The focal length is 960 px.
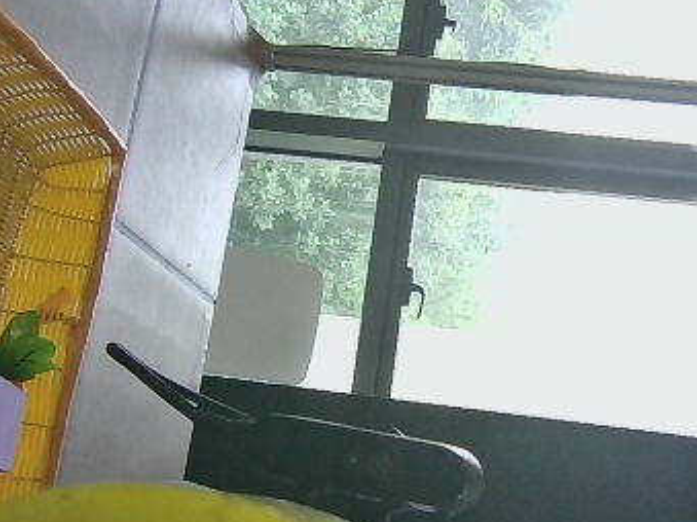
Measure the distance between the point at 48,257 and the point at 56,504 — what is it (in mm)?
729

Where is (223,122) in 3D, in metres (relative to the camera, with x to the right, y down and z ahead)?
(-0.173, -0.193, 1.347)

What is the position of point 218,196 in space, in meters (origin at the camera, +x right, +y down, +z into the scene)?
(-0.181, -0.091, 1.361)

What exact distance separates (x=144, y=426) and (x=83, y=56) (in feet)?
1.55

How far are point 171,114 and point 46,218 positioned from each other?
1.153ft

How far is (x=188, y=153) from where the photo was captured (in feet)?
4.00

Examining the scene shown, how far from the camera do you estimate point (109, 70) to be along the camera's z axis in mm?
970

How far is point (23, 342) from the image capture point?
0.75m

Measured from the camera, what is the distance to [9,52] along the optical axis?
67.5 cm

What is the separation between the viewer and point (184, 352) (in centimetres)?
129.0

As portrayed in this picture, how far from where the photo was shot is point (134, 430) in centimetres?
114.7

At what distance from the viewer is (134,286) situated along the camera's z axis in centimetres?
109.6

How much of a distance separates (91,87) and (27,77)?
0.22 meters

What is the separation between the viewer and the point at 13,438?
0.70 metres

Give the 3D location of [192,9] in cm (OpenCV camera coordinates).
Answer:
(-18.9, -30.5, 118.2)

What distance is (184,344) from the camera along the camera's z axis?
4.220ft
